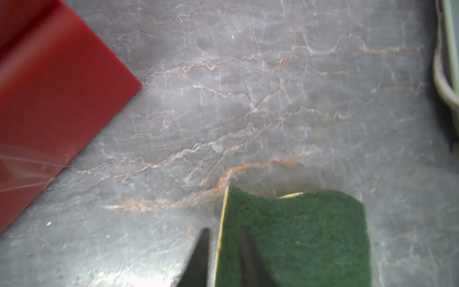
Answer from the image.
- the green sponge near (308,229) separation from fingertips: 9.1 centimetres
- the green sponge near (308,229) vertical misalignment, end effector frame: down 4.1 centimetres
